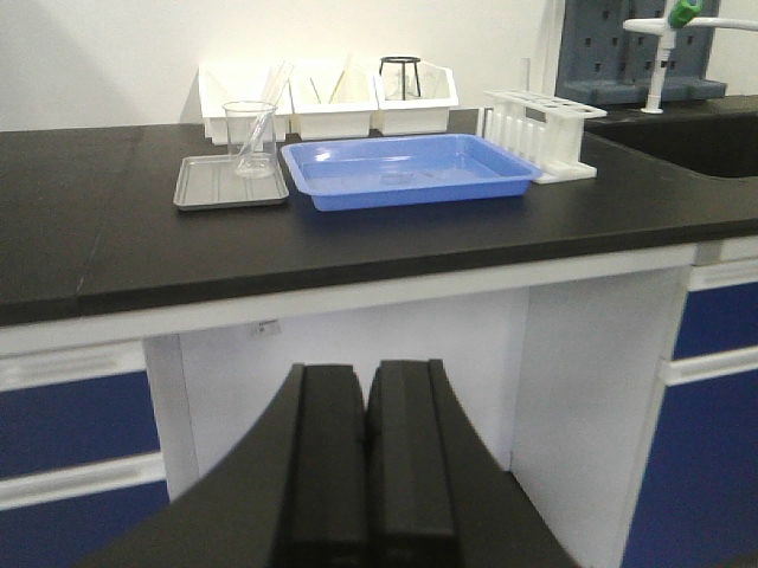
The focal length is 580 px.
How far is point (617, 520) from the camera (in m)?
0.97
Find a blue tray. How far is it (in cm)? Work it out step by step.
Location: (370, 172)
Edge pixels: (293, 178), (528, 162)
Size in pixels = sqrt((528 - 293)**2 + (178 - 162)**2) = 236 px
Actual size ~ 33.0 cm
Distance = focal length * actual size / size in pixels = 580 * 33.0 / 236 = 81.1 cm
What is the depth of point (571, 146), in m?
0.86
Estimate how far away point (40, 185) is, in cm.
83.0
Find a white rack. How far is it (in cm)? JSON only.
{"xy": [538, 127], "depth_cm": 85.6}
